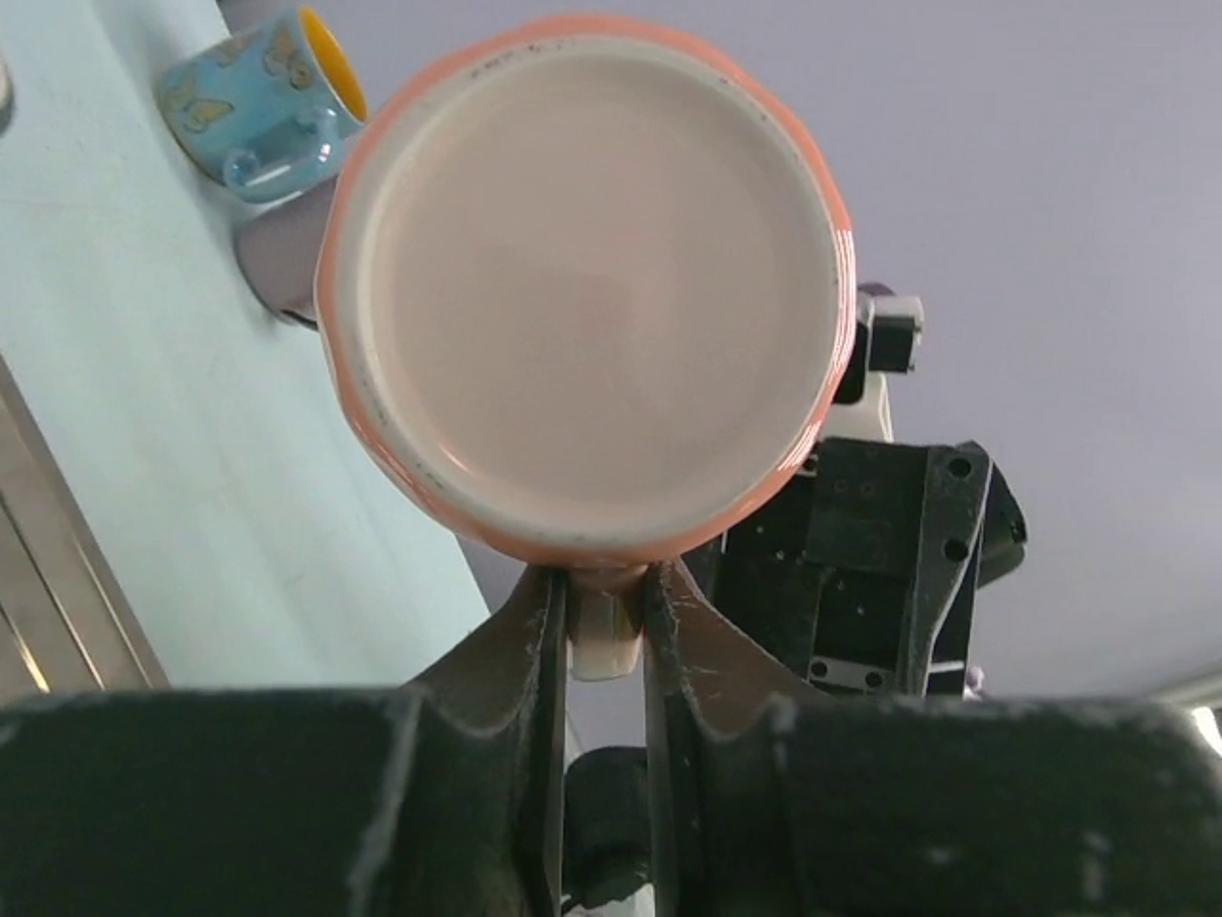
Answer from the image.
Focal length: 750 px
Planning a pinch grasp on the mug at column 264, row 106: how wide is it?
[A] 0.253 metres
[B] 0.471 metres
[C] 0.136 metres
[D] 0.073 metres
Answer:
[C] 0.136 metres
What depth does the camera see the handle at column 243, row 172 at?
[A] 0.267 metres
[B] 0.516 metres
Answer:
[B] 0.516 metres
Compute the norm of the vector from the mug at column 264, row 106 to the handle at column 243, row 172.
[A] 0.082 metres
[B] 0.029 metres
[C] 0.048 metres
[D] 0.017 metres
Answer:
[C] 0.048 metres
